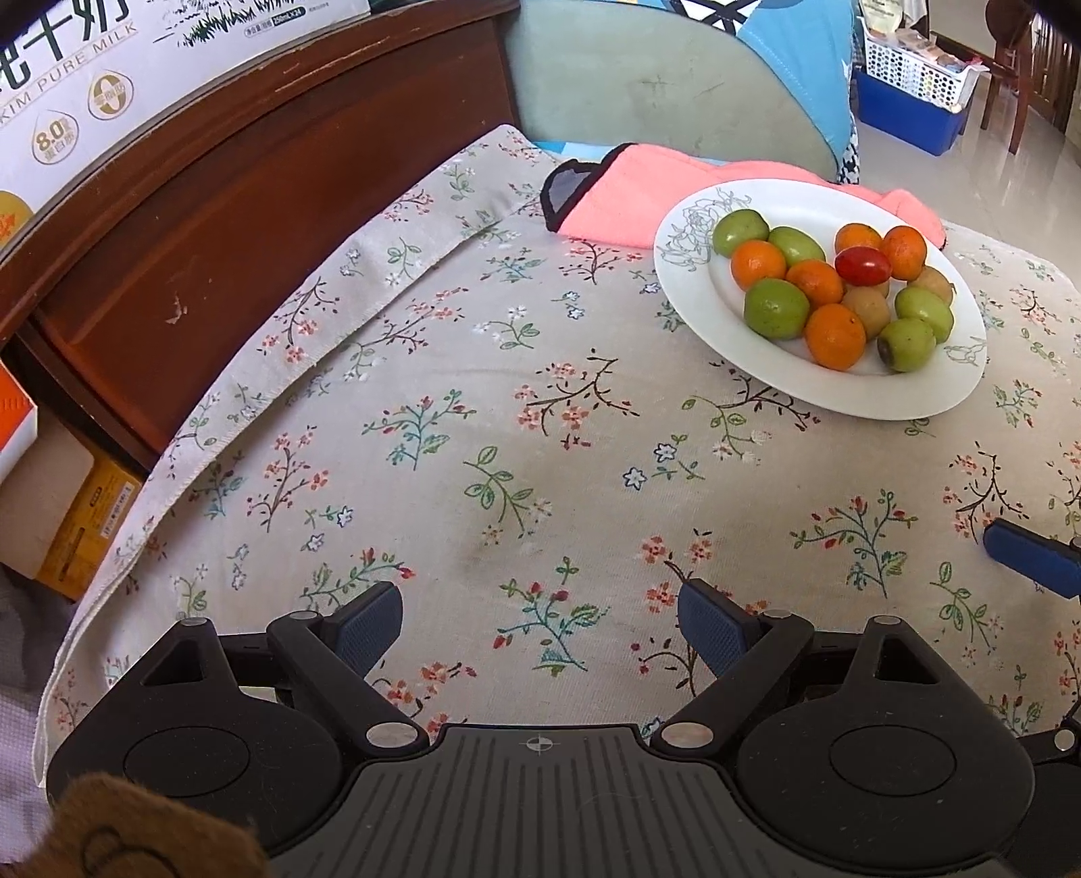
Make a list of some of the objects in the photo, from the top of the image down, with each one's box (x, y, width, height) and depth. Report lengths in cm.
1. pink cloth: [559, 145, 386, 104], 29.3 cm
2. white oval plate: [654, 180, 332, 241], 24.3 cm
3. green fruit: [712, 209, 58, 49], 23.8 cm
4. orange citrus fruit: [834, 223, 49, 30], 22.6 cm
5. green fruit: [768, 226, 58, 41], 22.6 cm
6. orange citrus fruit: [879, 226, 49, 55], 19.6 cm
7. orange citrus fruit: [730, 240, 57, 52], 22.4 cm
8. red tomato: [834, 246, 58, 40], 20.0 cm
9. orange citrus fruit: [785, 259, 60, 50], 20.8 cm
10. brown round fruit: [907, 266, 48, 39], 20.3 cm
11. green fruit: [744, 278, 66, 62], 20.8 cm
12. green fruit: [895, 286, 59, 58], 20.1 cm
13. brown round fruit: [841, 287, 50, 53], 20.0 cm
14. orange citrus fruit: [804, 304, 62, 67], 19.6 cm
15. green fruit: [877, 317, 59, 55], 18.7 cm

